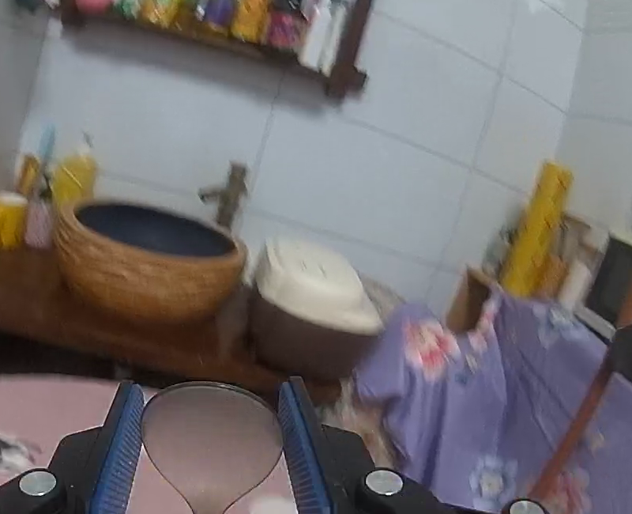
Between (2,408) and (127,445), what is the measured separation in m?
0.522

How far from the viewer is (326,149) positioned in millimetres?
1220

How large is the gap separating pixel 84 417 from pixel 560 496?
2.855 feet

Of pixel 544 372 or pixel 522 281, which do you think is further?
pixel 522 281

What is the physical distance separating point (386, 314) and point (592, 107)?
3.070ft

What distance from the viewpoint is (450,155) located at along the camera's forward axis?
1.311m

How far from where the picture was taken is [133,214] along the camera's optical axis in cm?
101.8

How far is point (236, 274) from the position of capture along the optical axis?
89.5cm

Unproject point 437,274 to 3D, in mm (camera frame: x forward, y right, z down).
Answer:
(1415, 364, 48)

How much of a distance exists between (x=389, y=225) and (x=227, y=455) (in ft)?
4.079

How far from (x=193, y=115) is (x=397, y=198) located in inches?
22.94

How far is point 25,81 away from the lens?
0.922m

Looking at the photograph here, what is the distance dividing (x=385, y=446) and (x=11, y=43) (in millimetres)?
1106

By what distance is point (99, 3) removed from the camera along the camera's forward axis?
2.915 feet

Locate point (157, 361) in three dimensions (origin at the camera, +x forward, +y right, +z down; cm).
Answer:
(76.5, -26.1, 17.6)

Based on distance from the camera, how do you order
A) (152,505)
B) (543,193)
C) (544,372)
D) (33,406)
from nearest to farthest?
(152,505), (33,406), (544,372), (543,193)

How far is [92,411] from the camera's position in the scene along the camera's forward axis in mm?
547

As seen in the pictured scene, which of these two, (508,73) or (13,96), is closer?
(13,96)

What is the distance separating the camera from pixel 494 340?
1179mm

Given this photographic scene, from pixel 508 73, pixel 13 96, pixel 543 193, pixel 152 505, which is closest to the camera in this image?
pixel 152 505

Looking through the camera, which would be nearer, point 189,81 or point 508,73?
point 189,81

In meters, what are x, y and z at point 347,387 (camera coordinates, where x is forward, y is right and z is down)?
(0.889, 0.064, 0.243)

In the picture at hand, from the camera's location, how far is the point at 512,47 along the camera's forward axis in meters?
1.260
